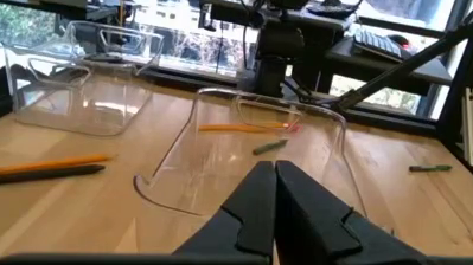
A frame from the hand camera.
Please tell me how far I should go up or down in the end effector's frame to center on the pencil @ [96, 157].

6.0 in down

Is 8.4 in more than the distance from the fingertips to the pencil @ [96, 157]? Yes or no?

No

